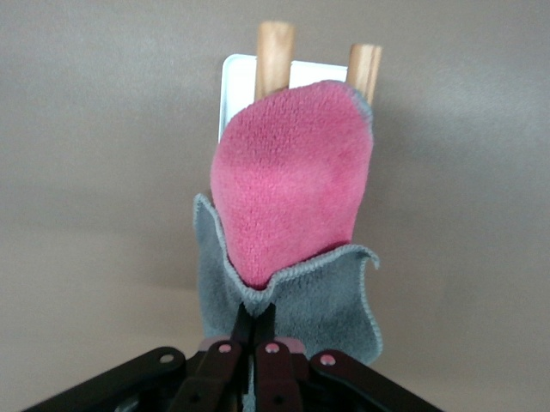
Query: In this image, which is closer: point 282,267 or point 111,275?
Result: point 282,267
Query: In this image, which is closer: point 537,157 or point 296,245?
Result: point 296,245
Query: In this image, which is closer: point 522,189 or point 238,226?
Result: point 238,226
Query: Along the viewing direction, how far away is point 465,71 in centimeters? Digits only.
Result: 25.8
